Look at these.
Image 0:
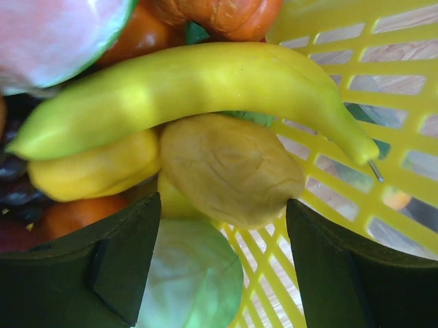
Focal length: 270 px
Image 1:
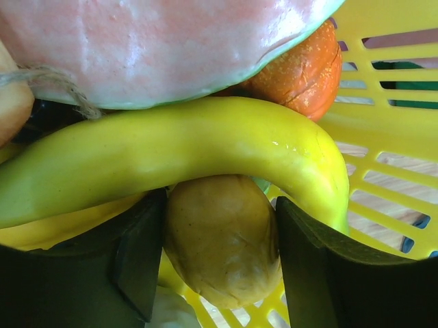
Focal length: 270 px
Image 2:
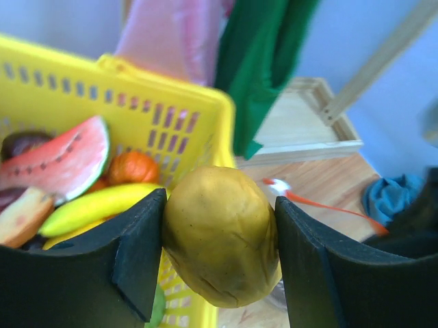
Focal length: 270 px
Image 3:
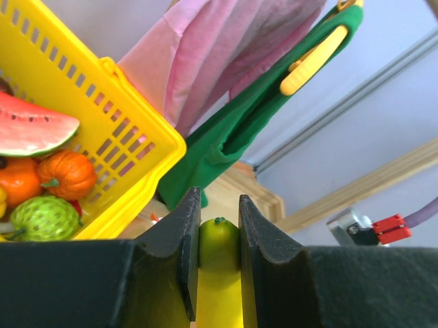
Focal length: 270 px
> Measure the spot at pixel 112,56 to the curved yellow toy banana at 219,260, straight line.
53.5 cm
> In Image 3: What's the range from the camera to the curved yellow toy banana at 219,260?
11.4 cm
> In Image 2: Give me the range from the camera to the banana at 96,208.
32.9 cm
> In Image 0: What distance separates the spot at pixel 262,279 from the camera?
17.7 cm
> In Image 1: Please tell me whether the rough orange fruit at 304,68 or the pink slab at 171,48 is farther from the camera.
the rough orange fruit
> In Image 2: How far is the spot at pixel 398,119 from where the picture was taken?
66.4 cm
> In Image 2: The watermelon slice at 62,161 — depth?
32.9 cm
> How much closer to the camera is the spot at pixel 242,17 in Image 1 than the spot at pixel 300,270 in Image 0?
4.4 cm
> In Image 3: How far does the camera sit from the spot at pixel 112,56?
52.7 cm
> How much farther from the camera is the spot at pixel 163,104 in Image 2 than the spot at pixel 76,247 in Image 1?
26.2 cm
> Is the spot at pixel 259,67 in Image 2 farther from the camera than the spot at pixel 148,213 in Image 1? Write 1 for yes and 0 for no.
1
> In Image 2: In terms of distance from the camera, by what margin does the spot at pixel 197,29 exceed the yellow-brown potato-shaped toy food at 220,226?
14.3 cm
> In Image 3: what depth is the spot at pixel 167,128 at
35.1 cm
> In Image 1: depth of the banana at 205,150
9.5 cm
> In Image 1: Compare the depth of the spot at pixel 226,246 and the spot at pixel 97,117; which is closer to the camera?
the spot at pixel 97,117
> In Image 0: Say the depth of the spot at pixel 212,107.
13.7 cm
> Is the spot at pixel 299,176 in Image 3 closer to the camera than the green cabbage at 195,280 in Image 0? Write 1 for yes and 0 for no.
0
